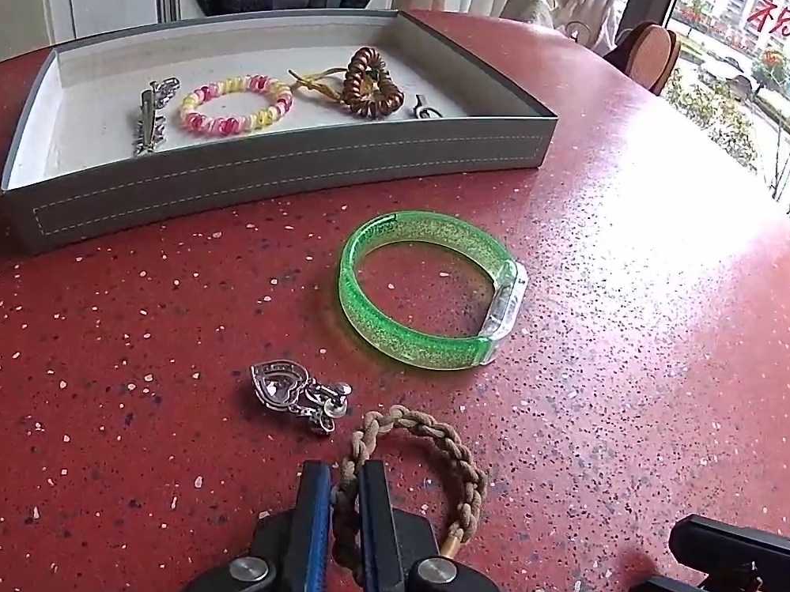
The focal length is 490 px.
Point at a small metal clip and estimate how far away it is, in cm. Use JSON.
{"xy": [285, 384], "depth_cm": 15.7}
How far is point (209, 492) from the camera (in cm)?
13.9
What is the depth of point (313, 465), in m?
0.117
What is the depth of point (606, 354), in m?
0.188
